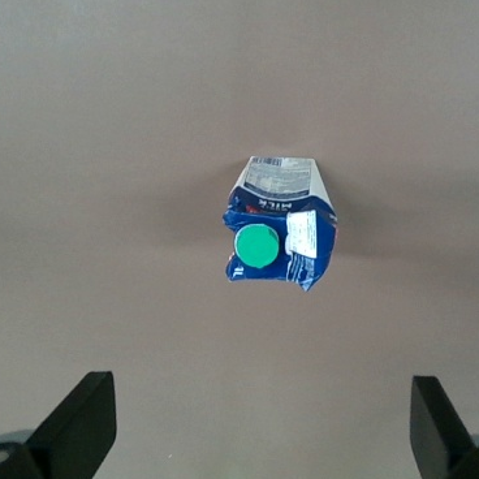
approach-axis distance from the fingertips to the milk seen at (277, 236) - 9 inches.
